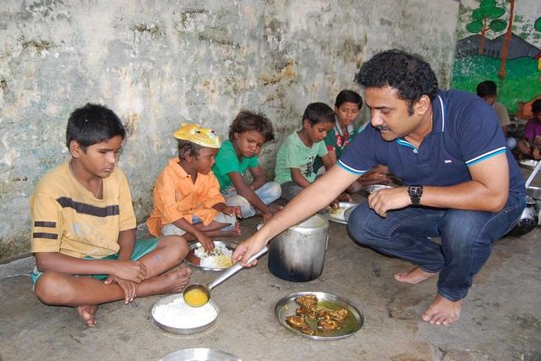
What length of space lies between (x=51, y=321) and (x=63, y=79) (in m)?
1.43

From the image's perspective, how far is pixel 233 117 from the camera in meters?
4.02

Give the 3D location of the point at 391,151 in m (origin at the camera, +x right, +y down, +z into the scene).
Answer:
(0.67, -0.16, 2.47)

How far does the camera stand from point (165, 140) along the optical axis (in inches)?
136

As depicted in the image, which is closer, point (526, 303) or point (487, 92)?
point (526, 303)

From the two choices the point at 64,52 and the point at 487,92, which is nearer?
the point at 64,52

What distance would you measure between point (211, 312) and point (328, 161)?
240 cm

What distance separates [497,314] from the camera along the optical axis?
254 centimetres

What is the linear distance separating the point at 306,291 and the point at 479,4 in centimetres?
779

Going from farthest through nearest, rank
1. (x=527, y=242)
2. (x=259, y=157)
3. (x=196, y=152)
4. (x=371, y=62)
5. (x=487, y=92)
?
1. (x=487, y=92)
2. (x=259, y=157)
3. (x=527, y=242)
4. (x=196, y=152)
5. (x=371, y=62)

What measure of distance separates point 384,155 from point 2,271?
7.63 feet

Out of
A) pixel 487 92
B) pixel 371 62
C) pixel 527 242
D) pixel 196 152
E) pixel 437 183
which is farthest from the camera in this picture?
pixel 487 92

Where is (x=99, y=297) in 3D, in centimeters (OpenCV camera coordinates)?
(-85, 58, 224)

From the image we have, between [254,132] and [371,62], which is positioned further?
[254,132]

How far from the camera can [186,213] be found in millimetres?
3227

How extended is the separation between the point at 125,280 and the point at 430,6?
6920mm

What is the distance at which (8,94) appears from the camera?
2547mm

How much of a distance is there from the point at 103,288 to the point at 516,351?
2065 mm

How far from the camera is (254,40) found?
13.3 ft

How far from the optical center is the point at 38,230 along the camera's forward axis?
6.95 feet

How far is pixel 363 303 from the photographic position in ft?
8.52

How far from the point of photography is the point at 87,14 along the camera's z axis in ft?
9.14

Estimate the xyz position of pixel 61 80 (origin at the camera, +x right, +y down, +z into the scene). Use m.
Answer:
(-1.28, -0.61, 2.75)
